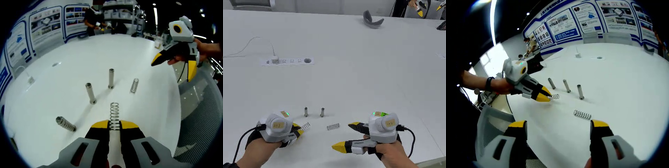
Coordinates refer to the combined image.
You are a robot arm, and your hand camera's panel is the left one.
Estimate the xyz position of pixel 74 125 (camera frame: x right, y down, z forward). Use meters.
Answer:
(-0.082, 0.085, 0.127)

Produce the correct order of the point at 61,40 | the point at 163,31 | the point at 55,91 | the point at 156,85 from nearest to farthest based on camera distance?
the point at 55,91 < the point at 156,85 < the point at 61,40 < the point at 163,31

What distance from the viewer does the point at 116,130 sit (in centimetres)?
12.8

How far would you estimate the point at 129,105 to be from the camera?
0.172m

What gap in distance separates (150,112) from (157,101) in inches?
1.78

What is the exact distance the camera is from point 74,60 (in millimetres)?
330

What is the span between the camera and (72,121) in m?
0.133

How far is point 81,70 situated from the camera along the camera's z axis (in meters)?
0.268

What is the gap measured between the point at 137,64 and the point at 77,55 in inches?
13.56

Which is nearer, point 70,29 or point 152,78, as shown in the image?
point 152,78

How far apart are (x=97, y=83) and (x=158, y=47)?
2.680ft

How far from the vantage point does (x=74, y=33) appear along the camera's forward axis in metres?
1.589

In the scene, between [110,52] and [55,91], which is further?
[110,52]

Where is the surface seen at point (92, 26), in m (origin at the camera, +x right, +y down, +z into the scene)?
(-0.365, -1.048, 0.967)

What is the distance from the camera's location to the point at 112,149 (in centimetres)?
10.0

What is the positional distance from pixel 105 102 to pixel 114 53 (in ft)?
1.056

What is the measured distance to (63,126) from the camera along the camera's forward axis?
3.44 inches
